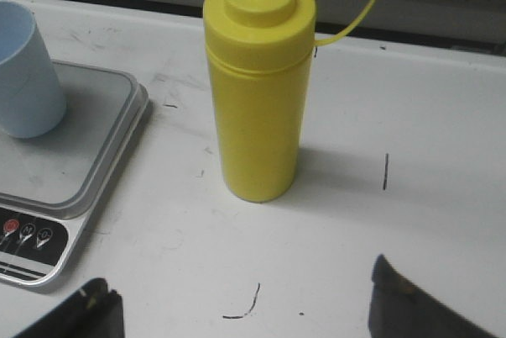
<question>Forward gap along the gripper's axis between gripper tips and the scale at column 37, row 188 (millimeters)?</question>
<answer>200 millimeters</answer>
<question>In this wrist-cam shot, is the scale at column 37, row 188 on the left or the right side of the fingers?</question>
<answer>left</answer>
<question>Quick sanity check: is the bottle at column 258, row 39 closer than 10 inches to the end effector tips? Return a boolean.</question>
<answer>true</answer>
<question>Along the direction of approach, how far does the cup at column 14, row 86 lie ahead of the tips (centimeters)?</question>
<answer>19.3 centimeters</answer>
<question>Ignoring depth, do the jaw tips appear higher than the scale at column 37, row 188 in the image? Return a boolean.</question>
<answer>false</answer>
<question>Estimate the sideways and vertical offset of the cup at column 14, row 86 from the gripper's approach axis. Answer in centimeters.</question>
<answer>15.5 centimeters left / 3.8 centimeters up</answer>
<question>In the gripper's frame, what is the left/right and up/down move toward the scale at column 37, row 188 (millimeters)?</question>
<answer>155 millimeters left / 38 millimeters down</answer>
